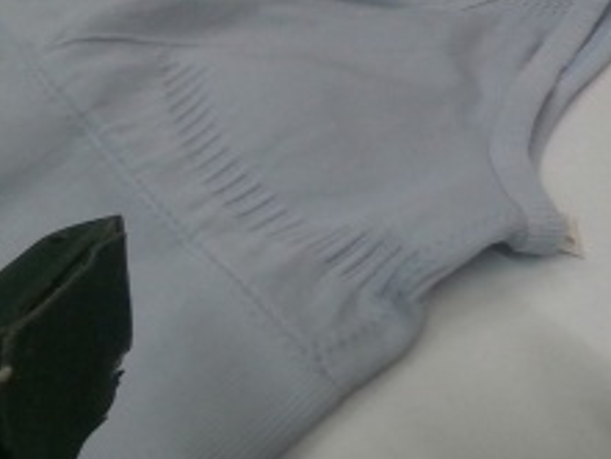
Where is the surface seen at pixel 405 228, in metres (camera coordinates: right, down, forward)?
(0.029, 0.000, 0.177)

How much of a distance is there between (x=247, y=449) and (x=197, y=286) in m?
0.05

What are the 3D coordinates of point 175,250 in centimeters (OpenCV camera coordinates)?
(-3.9, 0.6, 18.2)

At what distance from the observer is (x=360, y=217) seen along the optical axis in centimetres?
18.6

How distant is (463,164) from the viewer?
197 millimetres

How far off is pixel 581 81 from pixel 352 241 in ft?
0.43

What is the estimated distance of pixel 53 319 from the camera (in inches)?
2.79

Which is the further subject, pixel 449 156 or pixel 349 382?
pixel 449 156

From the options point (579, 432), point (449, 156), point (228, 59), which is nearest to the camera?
point (579, 432)

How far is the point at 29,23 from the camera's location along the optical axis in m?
0.25

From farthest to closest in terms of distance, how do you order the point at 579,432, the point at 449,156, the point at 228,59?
the point at 228,59 → the point at 449,156 → the point at 579,432

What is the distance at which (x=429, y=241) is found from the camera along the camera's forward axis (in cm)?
17.0

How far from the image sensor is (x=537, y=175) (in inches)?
7.57

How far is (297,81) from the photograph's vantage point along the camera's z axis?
0.733 ft

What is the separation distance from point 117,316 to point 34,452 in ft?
0.07

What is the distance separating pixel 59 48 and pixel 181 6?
5.1cm

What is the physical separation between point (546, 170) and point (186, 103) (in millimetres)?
130

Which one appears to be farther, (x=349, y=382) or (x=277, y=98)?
(x=277, y=98)

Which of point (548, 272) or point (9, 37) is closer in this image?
point (548, 272)

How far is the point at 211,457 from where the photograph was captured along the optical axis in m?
0.14

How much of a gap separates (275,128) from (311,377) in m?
0.09

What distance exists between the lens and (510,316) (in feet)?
0.55

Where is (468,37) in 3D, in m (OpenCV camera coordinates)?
(0.070, -0.082, 0.253)
